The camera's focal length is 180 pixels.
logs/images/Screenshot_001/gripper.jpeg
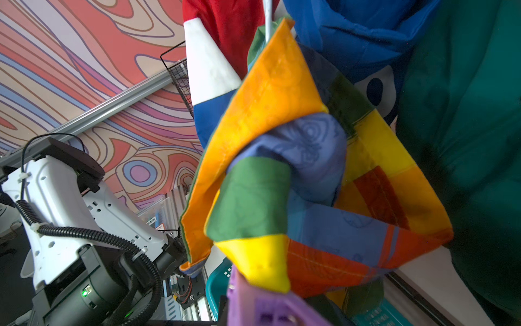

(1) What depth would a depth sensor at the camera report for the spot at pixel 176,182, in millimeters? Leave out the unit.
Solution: 756
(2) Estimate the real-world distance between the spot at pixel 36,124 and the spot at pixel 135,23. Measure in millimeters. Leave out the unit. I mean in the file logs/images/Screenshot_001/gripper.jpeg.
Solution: 344
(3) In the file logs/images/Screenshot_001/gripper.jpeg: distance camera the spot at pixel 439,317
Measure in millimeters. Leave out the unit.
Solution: 335
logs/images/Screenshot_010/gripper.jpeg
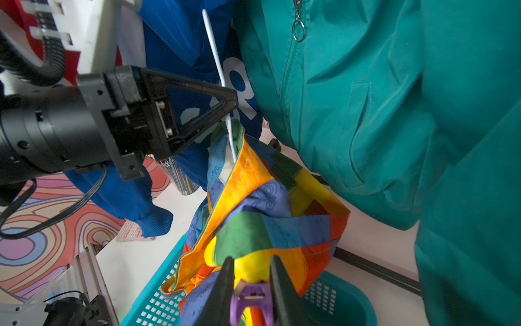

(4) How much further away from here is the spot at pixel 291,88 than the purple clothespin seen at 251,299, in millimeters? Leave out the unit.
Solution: 140
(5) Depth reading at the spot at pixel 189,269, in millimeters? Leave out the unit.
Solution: 169
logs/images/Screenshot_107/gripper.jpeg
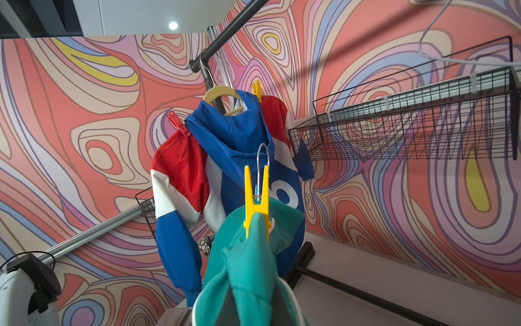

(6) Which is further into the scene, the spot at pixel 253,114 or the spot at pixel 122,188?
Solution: spot at pixel 122,188
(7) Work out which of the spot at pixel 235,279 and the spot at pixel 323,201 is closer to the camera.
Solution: spot at pixel 235,279
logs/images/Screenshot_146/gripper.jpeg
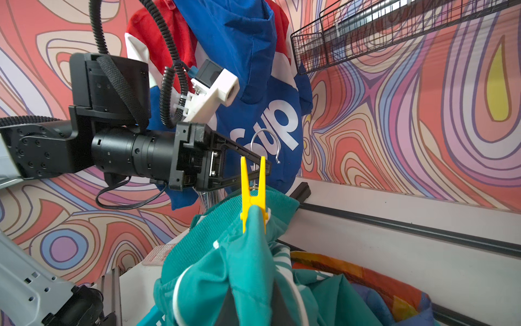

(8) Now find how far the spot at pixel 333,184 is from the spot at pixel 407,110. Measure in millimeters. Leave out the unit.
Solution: 304
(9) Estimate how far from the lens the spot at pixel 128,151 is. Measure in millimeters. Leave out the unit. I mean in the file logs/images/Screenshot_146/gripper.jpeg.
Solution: 210
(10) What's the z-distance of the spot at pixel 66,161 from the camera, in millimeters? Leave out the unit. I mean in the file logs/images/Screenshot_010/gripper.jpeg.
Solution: 140
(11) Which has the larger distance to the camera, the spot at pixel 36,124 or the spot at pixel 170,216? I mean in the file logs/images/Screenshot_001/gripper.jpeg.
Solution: spot at pixel 170,216
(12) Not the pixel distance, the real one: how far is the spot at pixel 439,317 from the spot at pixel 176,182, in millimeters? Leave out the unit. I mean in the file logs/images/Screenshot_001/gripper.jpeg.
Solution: 801
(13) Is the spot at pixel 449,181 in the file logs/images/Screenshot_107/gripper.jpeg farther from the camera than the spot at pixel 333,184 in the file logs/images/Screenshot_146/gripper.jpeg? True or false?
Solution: false
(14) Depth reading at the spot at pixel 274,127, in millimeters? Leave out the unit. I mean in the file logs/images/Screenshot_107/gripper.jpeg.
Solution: 500
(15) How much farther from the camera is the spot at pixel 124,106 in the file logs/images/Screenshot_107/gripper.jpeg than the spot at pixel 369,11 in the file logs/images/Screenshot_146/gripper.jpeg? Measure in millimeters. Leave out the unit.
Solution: 220
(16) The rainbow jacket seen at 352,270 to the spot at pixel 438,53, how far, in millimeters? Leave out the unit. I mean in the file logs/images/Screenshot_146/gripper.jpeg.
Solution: 487
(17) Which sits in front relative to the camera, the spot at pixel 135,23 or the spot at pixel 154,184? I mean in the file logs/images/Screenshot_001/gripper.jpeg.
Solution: spot at pixel 135,23
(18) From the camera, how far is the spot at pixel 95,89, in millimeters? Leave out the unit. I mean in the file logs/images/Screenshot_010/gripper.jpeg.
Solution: 110
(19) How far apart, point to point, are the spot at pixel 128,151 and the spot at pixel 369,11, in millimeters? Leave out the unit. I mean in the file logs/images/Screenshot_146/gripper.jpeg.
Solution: 576
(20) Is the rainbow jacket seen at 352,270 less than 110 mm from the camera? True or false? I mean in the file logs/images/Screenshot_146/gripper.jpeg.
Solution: false
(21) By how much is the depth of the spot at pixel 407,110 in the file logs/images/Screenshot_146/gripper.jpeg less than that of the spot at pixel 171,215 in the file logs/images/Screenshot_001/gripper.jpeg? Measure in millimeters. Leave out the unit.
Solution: 201
